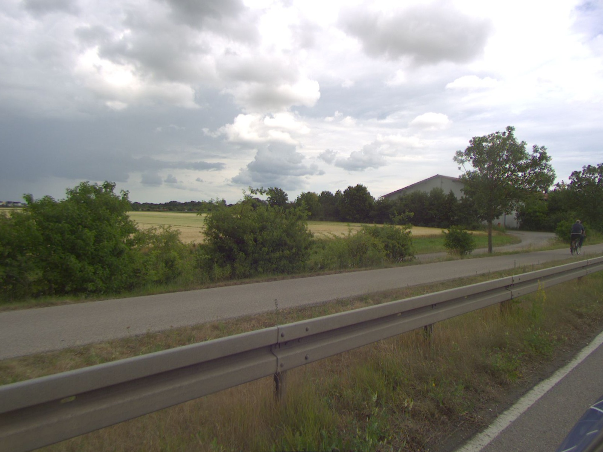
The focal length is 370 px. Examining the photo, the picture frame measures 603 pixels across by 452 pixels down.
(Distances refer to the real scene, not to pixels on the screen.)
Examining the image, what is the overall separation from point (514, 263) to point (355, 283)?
8312 mm

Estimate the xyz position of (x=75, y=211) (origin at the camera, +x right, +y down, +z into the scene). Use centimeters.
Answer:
(-463, -28, 767)

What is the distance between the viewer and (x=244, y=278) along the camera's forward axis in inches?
378

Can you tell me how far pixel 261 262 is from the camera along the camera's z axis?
10.3m

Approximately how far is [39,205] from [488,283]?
413 inches

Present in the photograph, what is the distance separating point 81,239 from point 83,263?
60 centimetres

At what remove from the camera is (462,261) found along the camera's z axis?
48.6 ft

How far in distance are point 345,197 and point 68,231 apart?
231 feet

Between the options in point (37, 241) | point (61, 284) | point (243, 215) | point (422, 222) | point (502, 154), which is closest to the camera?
point (37, 241)

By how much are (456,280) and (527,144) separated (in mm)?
14589

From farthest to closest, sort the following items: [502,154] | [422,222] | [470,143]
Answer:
[422,222] > [470,143] > [502,154]

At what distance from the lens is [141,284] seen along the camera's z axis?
8398 millimetres

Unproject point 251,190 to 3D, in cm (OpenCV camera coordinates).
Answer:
(-139, -95, 1052)

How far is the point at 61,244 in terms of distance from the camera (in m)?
7.62

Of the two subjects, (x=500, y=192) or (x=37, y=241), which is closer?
(x=37, y=241)

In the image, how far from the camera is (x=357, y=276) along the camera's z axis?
401 inches

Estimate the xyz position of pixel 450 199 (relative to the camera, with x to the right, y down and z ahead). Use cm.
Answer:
(2432, -421, 6069)

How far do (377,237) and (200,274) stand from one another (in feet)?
21.5

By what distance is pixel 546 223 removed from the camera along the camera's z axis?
60434 millimetres

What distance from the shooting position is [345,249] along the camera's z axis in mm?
13765

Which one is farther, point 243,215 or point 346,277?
point 243,215

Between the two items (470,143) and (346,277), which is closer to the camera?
(346,277)

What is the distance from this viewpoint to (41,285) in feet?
24.2
